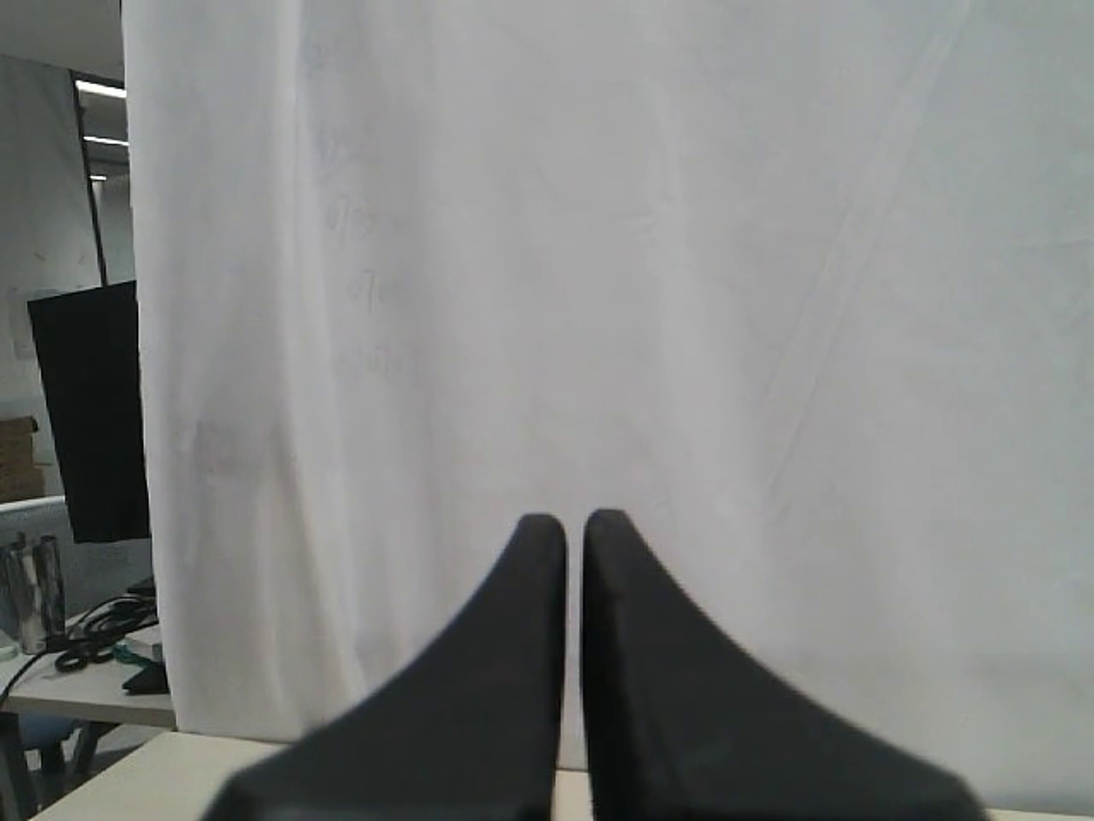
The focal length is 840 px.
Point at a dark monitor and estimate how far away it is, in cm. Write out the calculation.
Position in the image: (86, 413)
Edge pixels: (80, 291), (124, 539)
Span in the image = sqrt((124 - 80)**2 + (539 - 291)**2) = 252 px
Real span ~ 38.2 cm
Depth = focal length * real span / span in the image = 840 * 38.2 / 252 = 127.3 cm
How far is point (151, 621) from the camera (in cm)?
134.1
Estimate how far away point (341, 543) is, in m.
0.84
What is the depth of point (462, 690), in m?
0.07
